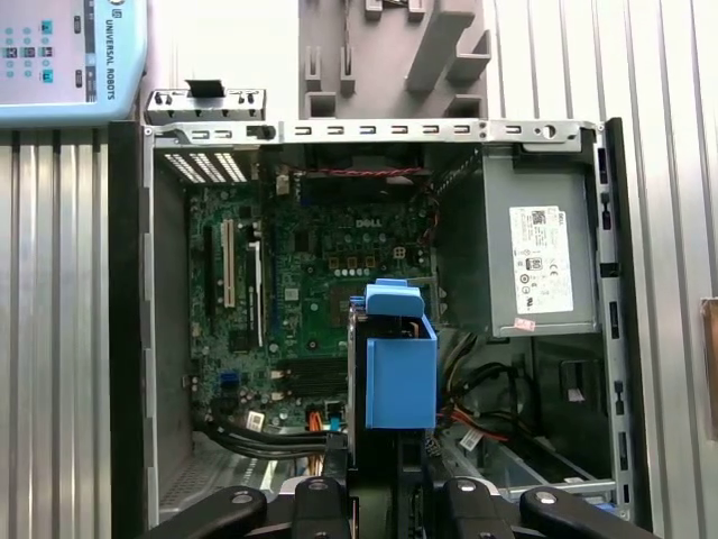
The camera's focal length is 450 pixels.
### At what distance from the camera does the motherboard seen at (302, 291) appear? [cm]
45

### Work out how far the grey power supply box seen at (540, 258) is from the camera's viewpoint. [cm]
32

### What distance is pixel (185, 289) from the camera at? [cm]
43

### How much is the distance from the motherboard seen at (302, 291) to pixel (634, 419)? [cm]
30

